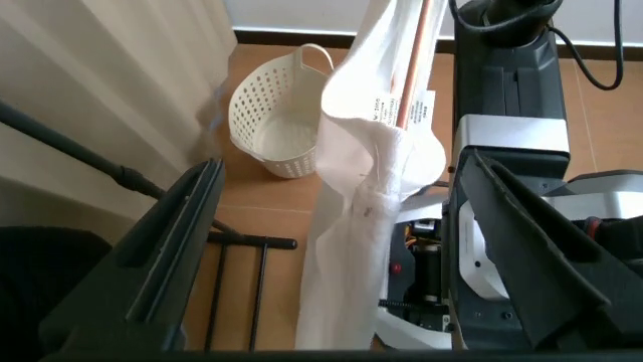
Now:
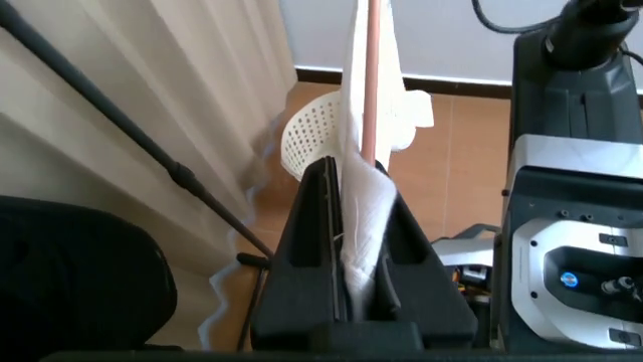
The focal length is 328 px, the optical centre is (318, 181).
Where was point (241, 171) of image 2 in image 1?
[190, 147]
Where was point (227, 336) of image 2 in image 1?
[199, 312]
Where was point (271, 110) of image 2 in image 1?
[214, 79]
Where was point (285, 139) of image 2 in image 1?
[232, 111]
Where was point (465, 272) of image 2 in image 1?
[416, 225]
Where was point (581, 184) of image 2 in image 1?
[514, 158]
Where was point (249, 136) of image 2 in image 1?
[194, 109]
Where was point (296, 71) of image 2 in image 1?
[235, 33]
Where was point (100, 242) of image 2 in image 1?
[50, 259]
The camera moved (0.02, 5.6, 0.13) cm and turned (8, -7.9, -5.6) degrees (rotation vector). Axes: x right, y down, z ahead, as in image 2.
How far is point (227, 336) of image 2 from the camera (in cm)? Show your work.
Same point in image 1: (199, 312)
Lens distortion: small
Corrected for the turn = (199, 312) rotated by (-8, 7.9, 5.6) degrees = (228, 351)
Disparity in y = 351 − 336 = 15 px
Pixels from centre = 351 − 181 = 170 px
Depth = (focal length × move down − pixels from centre × move ahead) ÷ disparity = (328 × 5.6 − 170 × 0.13) ÷ 15 = (1836.8 − 22.1) ÷ 15 = 1814.7 ÷ 15 = 121.0 cm
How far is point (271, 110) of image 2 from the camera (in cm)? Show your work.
Same point in image 1: (214, 79)
Lens distortion: small
Corrected for the turn = (214, 79) rotated by (-8, 7.9, 5.6) degrees = (272, 123)
Disparity in y = 123 − 110 = 13 px
Pixels from centre = 123 − 181 = -58 px
Depth = (focal length × move down − pixels from centre × move ahead) ÷ disparity = (328 × 5.6 − (-58) × 0.13) ÷ 13 = (1836.8 − (-7.54)) ÷ 13 = 1844.34 ÷ 13 = 141.9 cm
